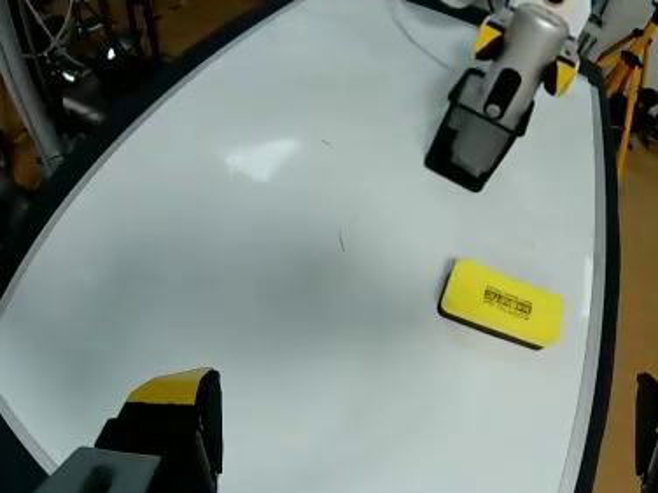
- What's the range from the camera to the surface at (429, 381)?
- I'd say 28 centimetres.
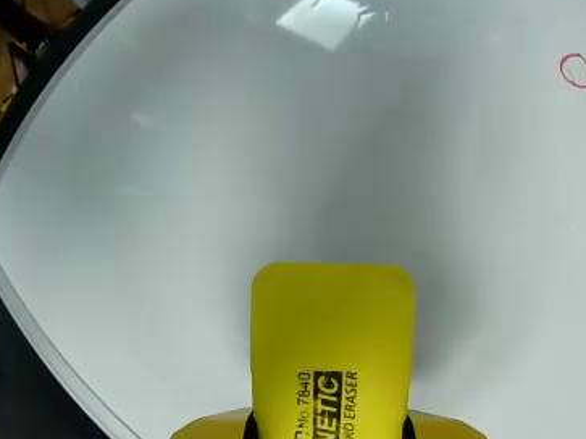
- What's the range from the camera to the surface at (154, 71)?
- I'd say 19 centimetres.
